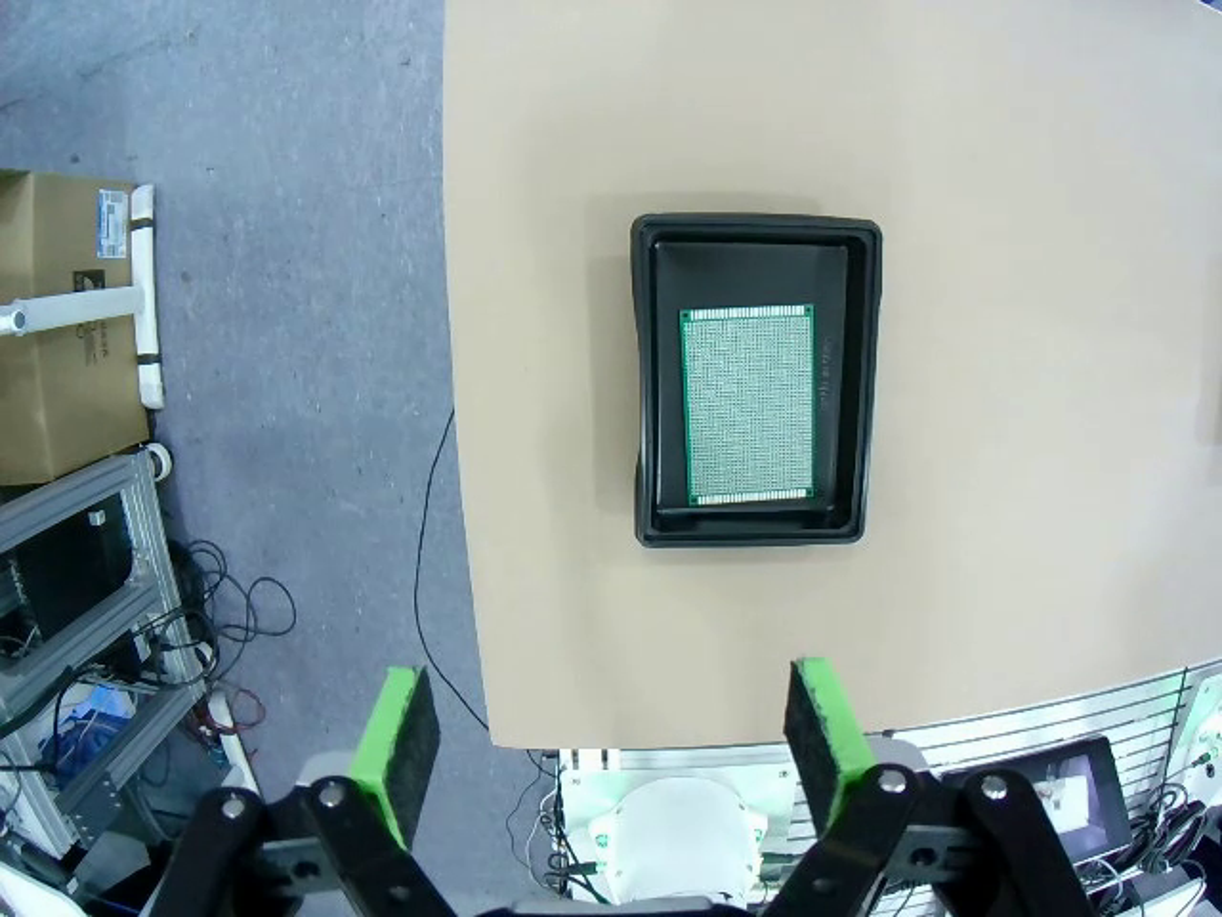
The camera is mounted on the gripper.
The longest side of the shallow black tray at (659,383) is approximately 18.9cm.
As for the cardboard box at (69,327) and the shallow black tray at (659,383), the farther away is the cardboard box.
